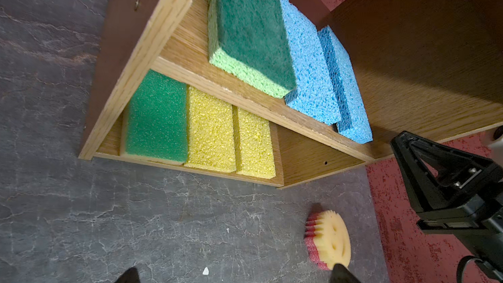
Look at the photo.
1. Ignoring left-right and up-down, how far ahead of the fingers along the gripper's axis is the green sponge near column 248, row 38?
Around 106 mm to go.
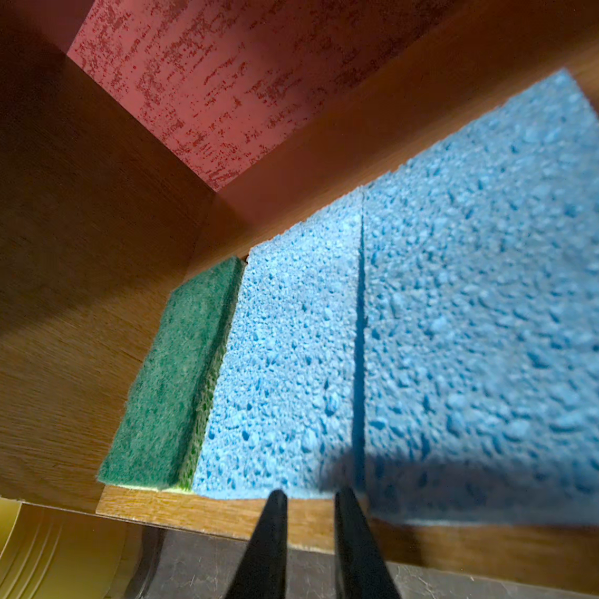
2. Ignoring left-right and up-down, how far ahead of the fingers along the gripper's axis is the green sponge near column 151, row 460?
Around 54 mm to go.
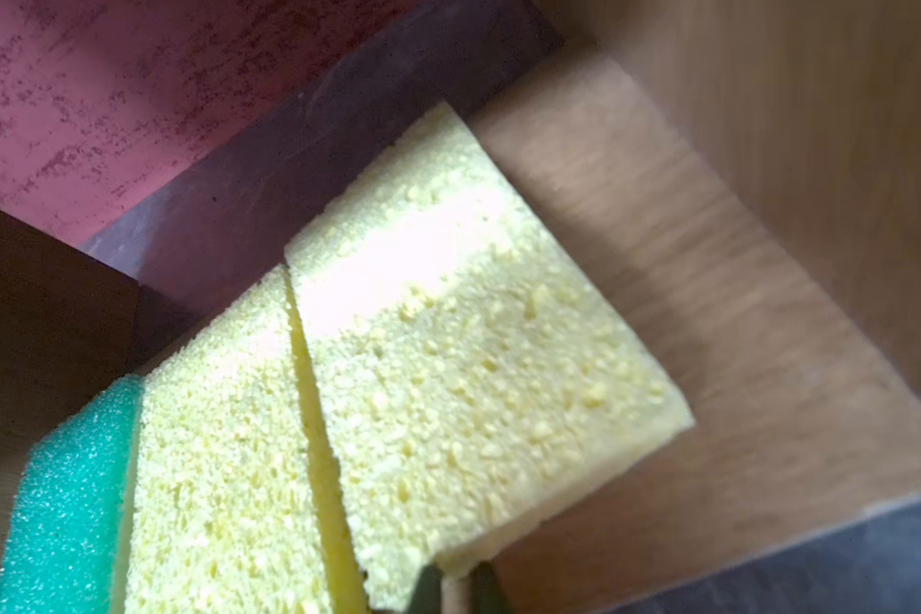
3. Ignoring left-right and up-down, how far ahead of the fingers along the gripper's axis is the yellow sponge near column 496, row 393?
Around 23 mm to go.
